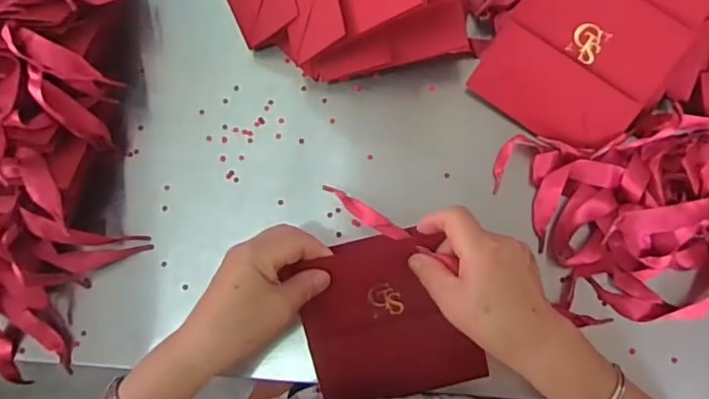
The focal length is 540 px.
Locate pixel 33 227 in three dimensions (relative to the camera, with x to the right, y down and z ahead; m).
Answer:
(-0.271, 0.024, 0.484)

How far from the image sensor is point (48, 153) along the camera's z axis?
1.616 ft

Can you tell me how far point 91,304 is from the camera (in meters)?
0.518

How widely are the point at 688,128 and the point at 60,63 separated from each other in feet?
1.833

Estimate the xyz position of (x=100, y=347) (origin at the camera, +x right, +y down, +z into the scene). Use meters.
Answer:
(-0.227, 0.133, 0.508)

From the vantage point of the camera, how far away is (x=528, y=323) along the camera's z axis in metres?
0.370

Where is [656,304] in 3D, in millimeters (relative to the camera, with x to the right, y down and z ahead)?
(261, 91, 453)

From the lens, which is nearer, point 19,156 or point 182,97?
point 19,156

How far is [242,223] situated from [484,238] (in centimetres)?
23.5

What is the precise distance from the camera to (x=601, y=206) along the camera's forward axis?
1.495 feet

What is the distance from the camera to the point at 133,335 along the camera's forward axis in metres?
0.506

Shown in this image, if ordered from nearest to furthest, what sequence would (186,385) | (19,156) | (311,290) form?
1. (186,385)
2. (311,290)
3. (19,156)

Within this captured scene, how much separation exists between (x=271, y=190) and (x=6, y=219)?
0.709ft

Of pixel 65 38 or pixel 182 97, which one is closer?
pixel 65 38

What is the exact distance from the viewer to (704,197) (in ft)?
1.442

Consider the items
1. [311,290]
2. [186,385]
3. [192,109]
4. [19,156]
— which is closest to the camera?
[186,385]

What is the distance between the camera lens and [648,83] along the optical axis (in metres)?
0.453

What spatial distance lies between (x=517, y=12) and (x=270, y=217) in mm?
290

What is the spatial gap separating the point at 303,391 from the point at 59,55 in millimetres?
363

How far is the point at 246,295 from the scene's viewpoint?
385 millimetres

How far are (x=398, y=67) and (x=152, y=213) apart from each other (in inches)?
10.80

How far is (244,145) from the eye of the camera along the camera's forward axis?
52.9 cm

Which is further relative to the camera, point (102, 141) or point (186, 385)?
point (102, 141)
